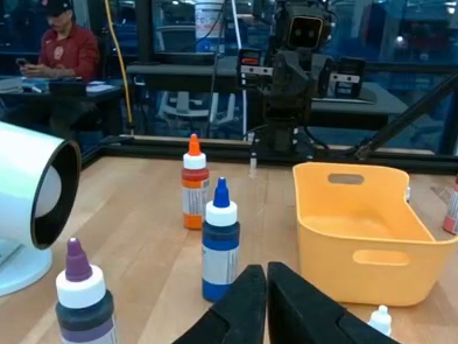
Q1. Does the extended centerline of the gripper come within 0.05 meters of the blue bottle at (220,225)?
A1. no

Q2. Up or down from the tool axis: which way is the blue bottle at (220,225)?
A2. Move down.

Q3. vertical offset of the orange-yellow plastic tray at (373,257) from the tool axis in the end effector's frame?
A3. Go 0.098 meters down.

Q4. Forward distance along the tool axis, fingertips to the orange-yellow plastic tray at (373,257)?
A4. About 0.211 meters along the axis.

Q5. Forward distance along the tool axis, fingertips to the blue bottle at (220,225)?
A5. Something like 0.205 meters.

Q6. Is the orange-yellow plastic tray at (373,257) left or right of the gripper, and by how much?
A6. That's 0.116 meters right.

